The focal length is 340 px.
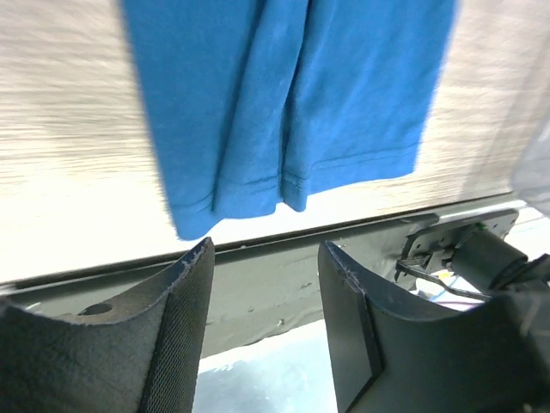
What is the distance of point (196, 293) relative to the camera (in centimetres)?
11.3

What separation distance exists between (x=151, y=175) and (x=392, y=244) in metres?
0.247

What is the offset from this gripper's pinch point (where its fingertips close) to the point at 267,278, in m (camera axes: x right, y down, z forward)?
(-0.003, 0.039, 0.129)

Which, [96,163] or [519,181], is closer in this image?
[96,163]

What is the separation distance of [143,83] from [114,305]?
0.120 meters

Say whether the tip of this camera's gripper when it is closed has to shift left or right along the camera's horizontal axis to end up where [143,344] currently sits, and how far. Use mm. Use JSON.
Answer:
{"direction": "left", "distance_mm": 23}

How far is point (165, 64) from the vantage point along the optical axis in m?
0.161

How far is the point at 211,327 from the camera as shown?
278mm

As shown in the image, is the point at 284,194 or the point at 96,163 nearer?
the point at 96,163

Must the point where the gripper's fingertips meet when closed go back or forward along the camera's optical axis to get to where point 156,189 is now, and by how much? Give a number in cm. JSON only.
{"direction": "forward", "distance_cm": 4.6}

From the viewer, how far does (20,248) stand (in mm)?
177

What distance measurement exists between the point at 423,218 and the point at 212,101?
0.255 m

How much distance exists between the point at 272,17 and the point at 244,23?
14 millimetres

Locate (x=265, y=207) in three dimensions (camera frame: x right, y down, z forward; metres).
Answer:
(-0.007, 0.000, 0.234)

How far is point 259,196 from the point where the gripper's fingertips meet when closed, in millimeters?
82

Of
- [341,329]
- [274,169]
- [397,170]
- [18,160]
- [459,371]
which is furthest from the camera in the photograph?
[397,170]

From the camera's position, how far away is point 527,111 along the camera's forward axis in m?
0.327

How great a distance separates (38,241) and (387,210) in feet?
0.869

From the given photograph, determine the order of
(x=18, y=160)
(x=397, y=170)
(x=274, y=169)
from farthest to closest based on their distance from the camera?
1. (x=397, y=170)
2. (x=274, y=169)
3. (x=18, y=160)

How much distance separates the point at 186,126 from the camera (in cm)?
18.2

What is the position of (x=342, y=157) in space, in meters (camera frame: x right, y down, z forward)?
(0.048, -0.037, 0.242)

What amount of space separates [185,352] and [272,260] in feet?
0.570

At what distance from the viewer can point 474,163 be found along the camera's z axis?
0.334 metres

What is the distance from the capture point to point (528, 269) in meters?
0.331

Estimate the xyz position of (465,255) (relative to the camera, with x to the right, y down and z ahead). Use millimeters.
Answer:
(213, 52, 376)

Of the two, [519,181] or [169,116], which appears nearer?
[169,116]

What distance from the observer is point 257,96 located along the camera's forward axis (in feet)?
0.600
